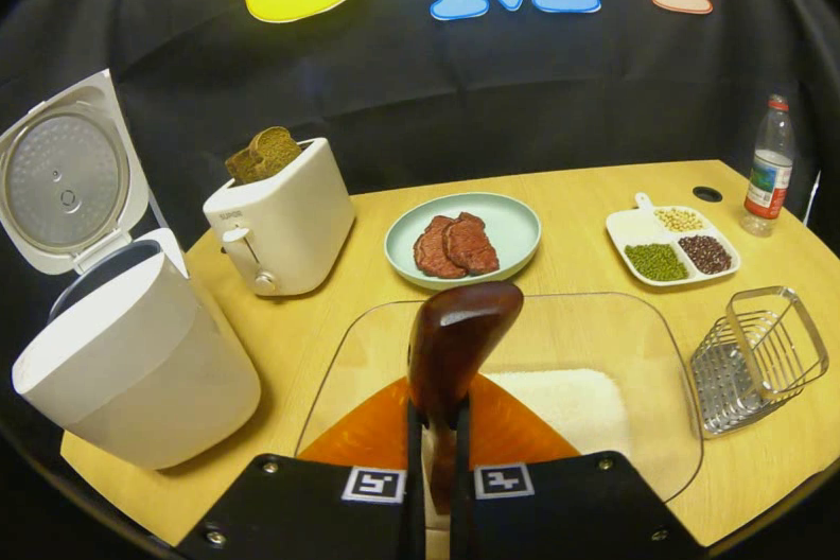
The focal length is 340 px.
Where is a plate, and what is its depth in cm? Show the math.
Position in the image: (510, 220)
Edge pixels: (385, 252), (540, 226)
Size in pixels = √((540 - 385)² + (252 - 226)²) = 157 px
Real size ≈ 21.6 cm
Distance = focal length × real size / size in pixels = 340 × 21.6 / 157 = 46.8 cm
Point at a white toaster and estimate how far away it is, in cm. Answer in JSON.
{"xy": [279, 217], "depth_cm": 36.5}
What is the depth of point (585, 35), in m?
0.520
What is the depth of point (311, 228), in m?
0.424
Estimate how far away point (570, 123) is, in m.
0.639
